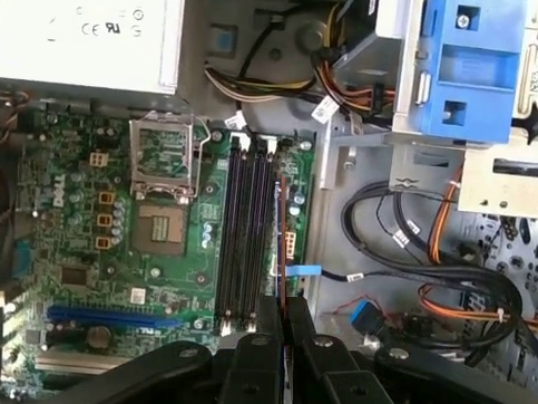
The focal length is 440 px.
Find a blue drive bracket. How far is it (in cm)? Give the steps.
Position in the image: (475, 20)
Edges: (422, 43), (520, 54)
Apparent size = √((520 - 422)² + (54 - 43)²) = 99 px
Actual size ≈ 4.4 cm
Depth = focal length · actual size / apparent size = 440 · 4.4 / 99 = 19.6 cm
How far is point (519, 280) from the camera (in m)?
0.318
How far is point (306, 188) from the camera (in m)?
0.361
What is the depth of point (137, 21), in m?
0.207
